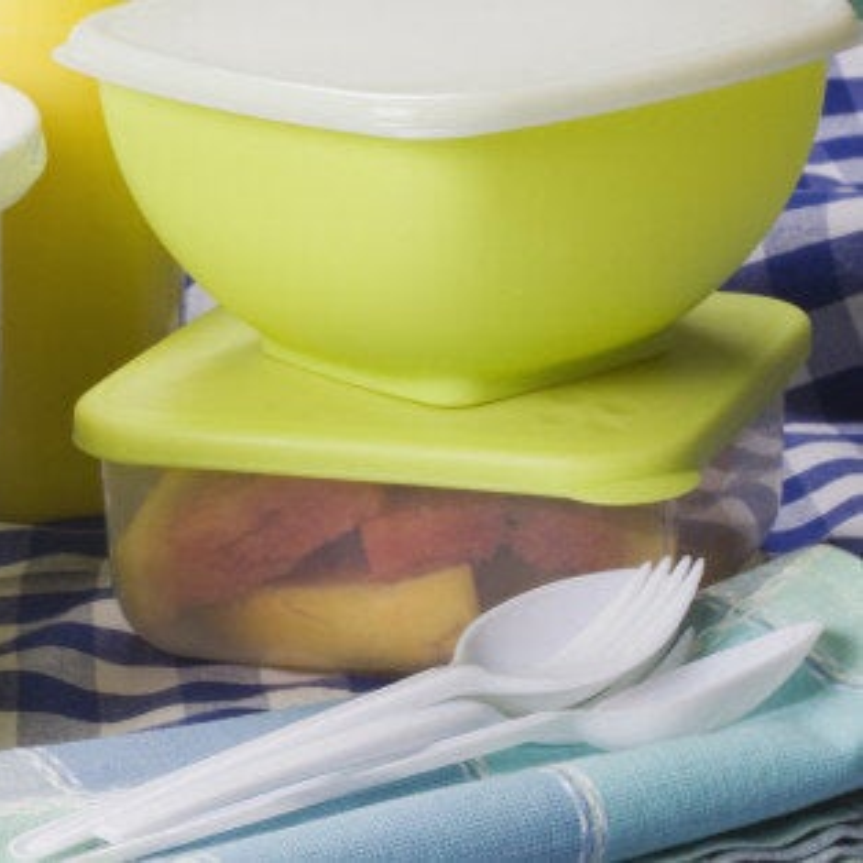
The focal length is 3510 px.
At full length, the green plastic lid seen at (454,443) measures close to 16 centimeters.
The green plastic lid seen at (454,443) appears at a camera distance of 79 centimeters.
